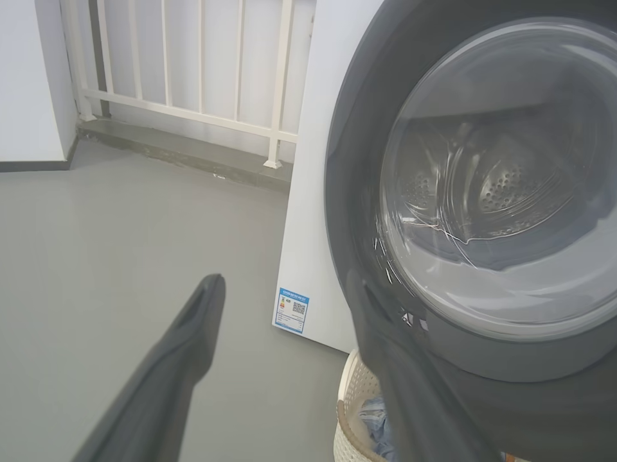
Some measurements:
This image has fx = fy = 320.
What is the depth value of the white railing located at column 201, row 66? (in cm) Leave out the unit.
117.8
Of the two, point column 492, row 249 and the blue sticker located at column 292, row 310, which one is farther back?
blue sticker located at column 292, row 310
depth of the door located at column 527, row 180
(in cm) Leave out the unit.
46.2
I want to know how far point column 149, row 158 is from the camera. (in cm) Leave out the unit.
138.5
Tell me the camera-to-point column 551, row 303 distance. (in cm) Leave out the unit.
49.3
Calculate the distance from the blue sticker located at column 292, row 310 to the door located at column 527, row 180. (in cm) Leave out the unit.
46.7
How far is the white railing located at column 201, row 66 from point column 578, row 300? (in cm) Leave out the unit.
129.8
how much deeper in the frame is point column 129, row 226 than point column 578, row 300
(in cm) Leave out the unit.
47.1
